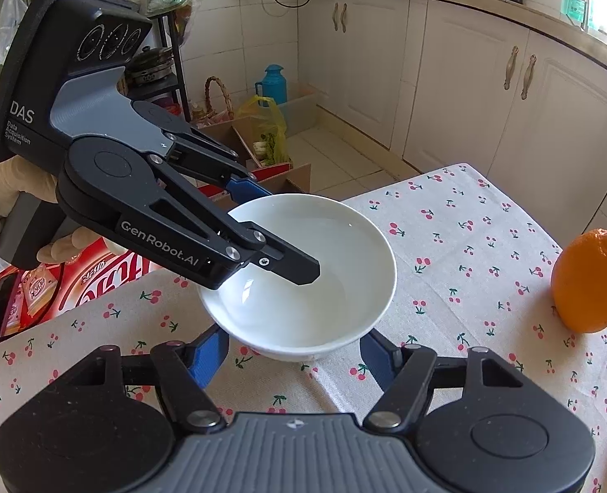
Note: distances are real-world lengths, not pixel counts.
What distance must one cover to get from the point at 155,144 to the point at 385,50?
1.184 meters

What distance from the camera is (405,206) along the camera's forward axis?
285 millimetres

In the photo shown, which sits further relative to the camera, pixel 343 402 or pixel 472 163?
pixel 472 163

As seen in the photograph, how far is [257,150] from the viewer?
1090mm

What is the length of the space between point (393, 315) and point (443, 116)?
97.3cm

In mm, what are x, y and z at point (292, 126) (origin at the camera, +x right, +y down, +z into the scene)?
(-55, -617, 1498)

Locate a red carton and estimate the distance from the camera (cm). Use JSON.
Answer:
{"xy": [99, 281], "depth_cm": 38.4}

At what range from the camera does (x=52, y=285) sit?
38.1 cm

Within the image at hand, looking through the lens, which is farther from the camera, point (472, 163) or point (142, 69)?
point (142, 69)

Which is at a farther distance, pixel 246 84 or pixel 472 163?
pixel 246 84

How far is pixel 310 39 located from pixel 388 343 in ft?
5.478

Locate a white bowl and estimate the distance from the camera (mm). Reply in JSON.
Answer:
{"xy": [326, 305], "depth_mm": 166}

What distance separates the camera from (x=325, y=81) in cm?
141.4

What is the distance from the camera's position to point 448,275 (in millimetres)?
229

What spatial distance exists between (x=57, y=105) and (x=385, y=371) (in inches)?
6.74

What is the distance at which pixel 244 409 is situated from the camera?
16.2 cm

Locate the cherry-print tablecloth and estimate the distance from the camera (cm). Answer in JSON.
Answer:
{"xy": [471, 244], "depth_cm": 25.2}

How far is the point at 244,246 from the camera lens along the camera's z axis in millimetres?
135

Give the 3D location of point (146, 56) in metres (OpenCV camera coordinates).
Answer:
(-0.653, -0.813, 0.990)

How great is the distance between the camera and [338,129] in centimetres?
148.5
